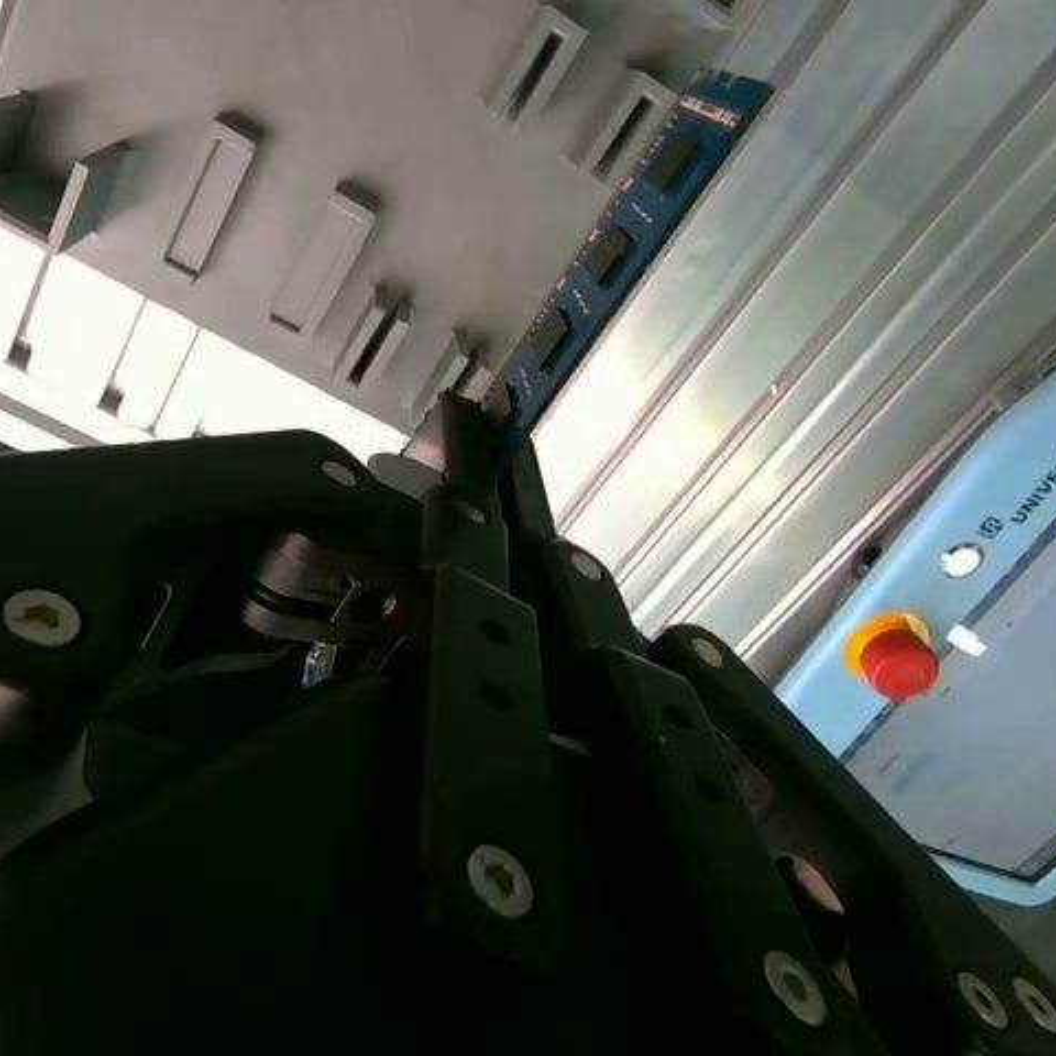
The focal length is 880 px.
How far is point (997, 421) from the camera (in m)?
0.336
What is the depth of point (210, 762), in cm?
7.2
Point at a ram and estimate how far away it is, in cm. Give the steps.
Pixel: (625, 221)
Edges: (515, 393), (740, 75)
Apparent size = sqrt((740 - 515)^2 + (393 - 75)^2) = 390 px
Real size ≈ 6.1 cm
Depth = focal length * real size / apparent size = 880 * 6.1 / 390 = 13.8 cm
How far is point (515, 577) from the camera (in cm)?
13.2
